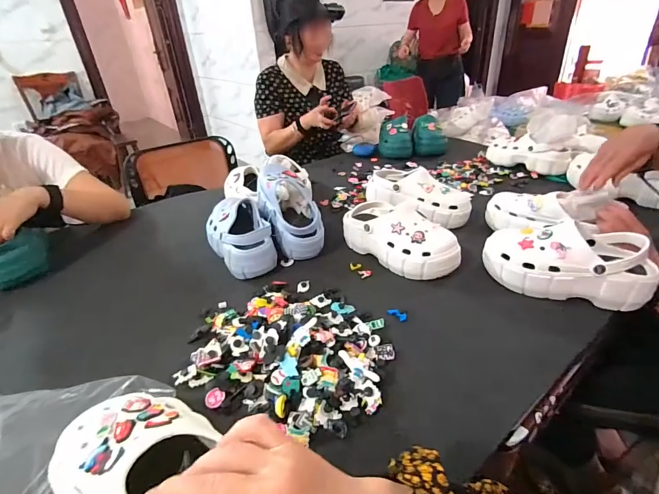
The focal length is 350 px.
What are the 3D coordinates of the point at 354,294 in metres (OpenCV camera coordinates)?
(0.049, 0.092, 0.693)

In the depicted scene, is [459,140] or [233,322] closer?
[233,322]

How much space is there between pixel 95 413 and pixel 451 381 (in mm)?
504

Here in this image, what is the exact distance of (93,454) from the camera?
34.8 cm

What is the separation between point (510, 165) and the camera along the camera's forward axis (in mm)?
1142

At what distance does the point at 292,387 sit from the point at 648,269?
0.589m

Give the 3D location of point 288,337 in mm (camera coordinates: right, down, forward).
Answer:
(-58, 130, 522)

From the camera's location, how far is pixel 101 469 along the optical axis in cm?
33.1

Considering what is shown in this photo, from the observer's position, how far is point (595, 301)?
0.574 meters

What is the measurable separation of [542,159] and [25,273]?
1324 millimetres

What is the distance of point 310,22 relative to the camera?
1358 millimetres

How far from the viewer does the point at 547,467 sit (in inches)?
41.19

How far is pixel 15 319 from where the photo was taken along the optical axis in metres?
0.669

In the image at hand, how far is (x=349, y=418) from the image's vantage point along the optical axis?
0.444 m

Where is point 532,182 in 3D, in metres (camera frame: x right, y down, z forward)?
(0.632, -0.200, 1.066)

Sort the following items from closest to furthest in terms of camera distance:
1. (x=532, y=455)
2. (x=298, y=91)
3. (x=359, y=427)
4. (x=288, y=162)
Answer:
(x=359, y=427) → (x=288, y=162) → (x=532, y=455) → (x=298, y=91)

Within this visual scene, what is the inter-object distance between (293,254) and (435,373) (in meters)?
0.346

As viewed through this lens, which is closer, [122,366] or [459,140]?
[122,366]

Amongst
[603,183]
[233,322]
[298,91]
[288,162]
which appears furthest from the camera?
[298,91]

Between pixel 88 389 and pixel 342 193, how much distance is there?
725 mm

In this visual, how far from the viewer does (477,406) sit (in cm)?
57.7

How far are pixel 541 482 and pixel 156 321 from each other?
1.164 metres
